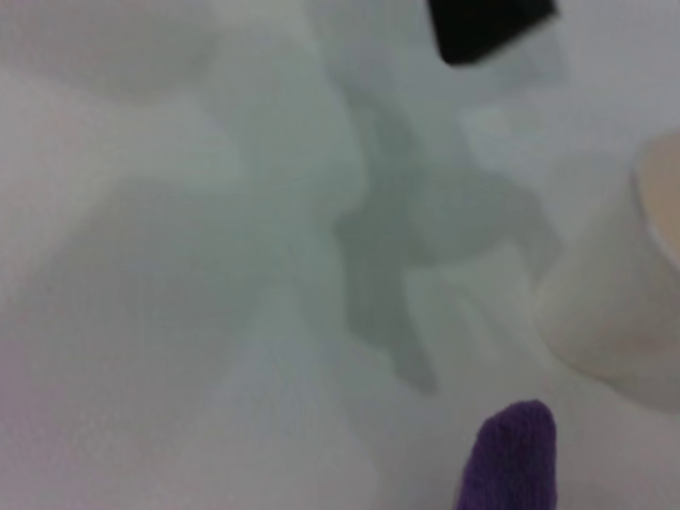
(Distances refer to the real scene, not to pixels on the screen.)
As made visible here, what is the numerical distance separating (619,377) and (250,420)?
0.475ft

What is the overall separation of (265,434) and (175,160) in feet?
0.363

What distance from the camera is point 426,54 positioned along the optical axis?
1.036ft

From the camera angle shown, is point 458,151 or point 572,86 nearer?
point 458,151

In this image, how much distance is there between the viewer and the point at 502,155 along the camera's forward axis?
0.975 ft

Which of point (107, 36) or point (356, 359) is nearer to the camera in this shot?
point (356, 359)

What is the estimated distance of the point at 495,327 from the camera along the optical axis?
0.253m

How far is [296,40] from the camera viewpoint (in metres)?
0.298

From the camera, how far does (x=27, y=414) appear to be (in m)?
0.199

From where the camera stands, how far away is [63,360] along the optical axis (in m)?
0.209

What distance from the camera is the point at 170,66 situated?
27.3cm

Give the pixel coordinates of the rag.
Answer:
(514,460)

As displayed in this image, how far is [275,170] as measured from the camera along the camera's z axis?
0.861 feet

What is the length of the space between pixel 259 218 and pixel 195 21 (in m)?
0.101

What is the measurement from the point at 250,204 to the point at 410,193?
0.069 metres

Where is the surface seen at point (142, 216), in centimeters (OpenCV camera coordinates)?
(-7.2, -1.4, 23.9)

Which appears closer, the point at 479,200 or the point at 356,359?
the point at 356,359

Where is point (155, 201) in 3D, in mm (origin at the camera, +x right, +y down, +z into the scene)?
(-68, -20, 243)
